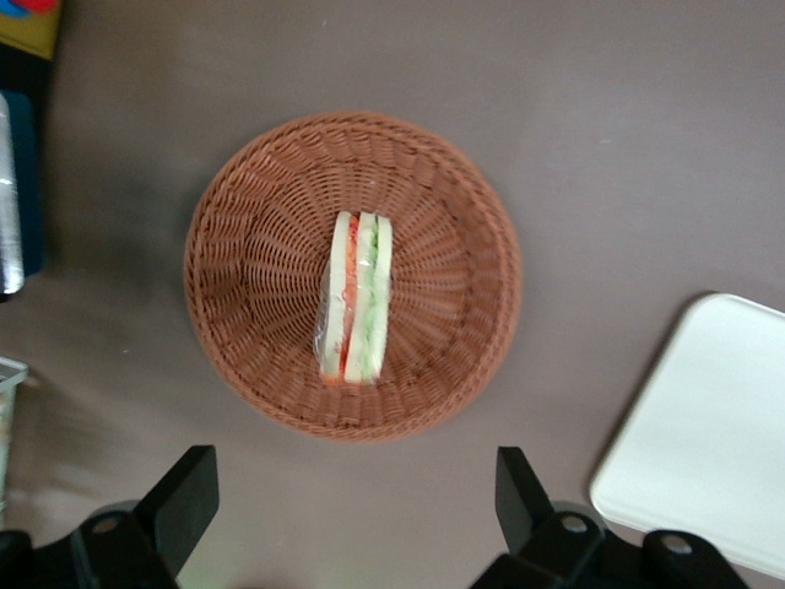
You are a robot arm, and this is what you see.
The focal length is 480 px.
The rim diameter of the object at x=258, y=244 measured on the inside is 0.279 metres.
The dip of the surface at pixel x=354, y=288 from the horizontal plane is 32°.
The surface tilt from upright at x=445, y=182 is 30°.
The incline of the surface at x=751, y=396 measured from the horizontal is 1°.
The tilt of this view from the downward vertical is 14°.
